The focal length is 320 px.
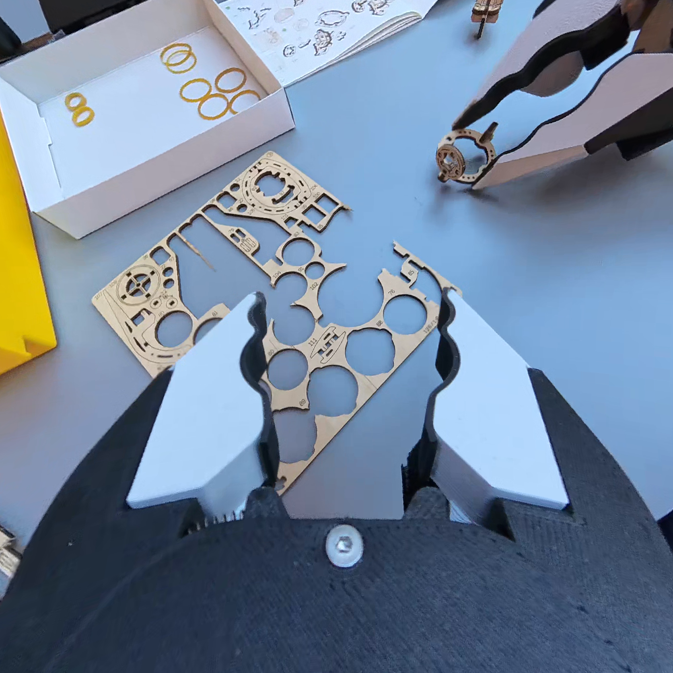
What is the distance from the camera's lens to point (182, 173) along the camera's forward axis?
23.7 cm

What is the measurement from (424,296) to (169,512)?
0.167m

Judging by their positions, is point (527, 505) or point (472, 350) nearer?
point (527, 505)

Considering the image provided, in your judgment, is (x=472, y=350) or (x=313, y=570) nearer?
(x=313, y=570)

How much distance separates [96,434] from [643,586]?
24.0 cm

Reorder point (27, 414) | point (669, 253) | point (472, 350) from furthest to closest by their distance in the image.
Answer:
1. point (27, 414)
2. point (669, 253)
3. point (472, 350)

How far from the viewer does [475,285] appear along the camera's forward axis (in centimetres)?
19.5

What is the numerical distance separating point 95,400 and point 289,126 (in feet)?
0.764

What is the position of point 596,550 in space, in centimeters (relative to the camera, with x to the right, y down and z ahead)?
(4.3, 3.4, 5.2)

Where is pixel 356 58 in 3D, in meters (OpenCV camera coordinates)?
(0.018, -0.241, 0.265)

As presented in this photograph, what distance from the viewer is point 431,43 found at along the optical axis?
260 millimetres

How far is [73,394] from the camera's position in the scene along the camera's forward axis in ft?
0.688

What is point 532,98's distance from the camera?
0.752ft

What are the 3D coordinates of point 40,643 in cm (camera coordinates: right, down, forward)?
(-4.0, 4.1, 4.9)

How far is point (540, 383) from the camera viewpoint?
0.270ft

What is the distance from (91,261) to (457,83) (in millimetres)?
308

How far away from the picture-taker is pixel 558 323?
7.13 inches

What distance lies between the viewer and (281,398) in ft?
0.620

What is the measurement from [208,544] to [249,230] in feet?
0.688

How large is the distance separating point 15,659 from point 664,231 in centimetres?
30.3

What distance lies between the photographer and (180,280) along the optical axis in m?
0.224

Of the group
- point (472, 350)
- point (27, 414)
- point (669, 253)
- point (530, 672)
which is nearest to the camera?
point (530, 672)

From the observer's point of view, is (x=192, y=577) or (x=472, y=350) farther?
(x=472, y=350)
